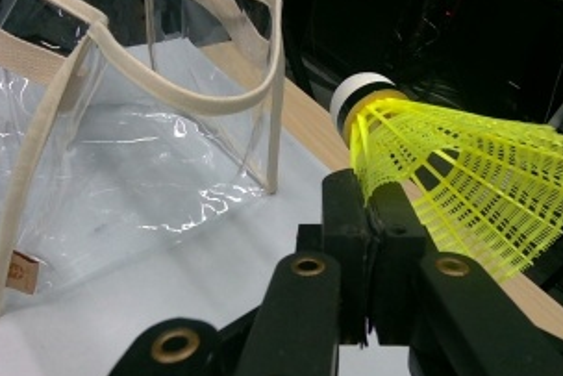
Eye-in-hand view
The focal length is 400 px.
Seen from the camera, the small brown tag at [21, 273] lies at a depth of 26.4 centimeters.
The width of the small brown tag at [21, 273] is 2.0 centimeters.
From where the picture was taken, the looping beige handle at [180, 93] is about 17.7 centimeters away.
